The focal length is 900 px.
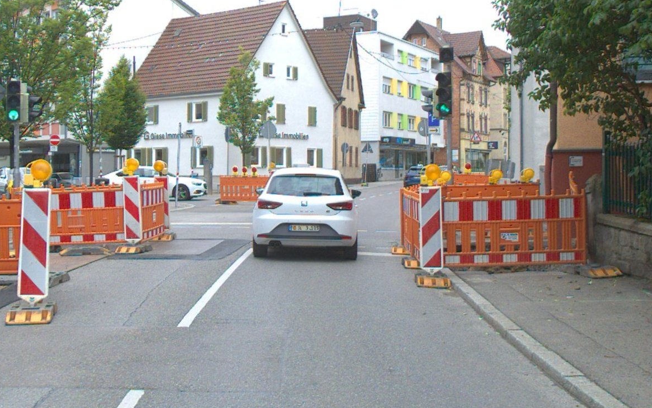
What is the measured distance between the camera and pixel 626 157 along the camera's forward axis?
1239 cm

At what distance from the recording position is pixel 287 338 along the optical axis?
26.3 feet

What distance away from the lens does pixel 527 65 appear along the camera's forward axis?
12.8 m

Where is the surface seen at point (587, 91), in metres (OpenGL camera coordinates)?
(3.79, 1.56, -13.27)

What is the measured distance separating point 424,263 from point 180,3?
170 feet

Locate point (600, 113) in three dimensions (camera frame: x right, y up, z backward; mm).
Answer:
(4388, 1391, -14695)

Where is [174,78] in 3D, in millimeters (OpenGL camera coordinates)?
(-9393, 7399, -54846)

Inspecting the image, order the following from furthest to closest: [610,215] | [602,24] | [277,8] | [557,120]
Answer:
[277,8] → [557,120] → [610,215] → [602,24]

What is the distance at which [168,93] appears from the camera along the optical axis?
53.3 meters

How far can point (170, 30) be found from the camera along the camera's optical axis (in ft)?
196

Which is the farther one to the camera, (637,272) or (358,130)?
(358,130)

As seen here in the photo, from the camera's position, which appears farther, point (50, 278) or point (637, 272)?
point (637, 272)

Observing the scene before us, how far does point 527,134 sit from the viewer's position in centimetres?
3714

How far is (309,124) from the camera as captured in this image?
55.9 meters

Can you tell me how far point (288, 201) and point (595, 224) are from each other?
4.51m

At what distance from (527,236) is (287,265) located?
6036 mm

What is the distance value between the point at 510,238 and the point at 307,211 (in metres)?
5.94

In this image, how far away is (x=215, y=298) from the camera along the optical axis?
10307 millimetres

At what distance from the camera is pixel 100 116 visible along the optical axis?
32.0 m

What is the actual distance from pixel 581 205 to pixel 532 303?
501cm

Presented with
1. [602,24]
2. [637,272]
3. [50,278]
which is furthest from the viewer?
[637,272]

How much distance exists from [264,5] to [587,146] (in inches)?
1665

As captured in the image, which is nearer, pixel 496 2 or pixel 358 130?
pixel 496 2
